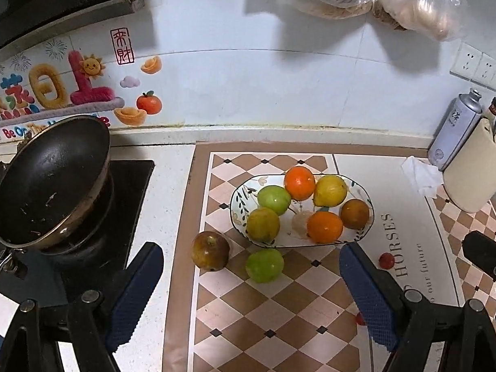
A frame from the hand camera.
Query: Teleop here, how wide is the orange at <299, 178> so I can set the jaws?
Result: It's about 5.5 cm across.
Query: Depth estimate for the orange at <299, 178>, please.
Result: I'd say 44.1 cm.
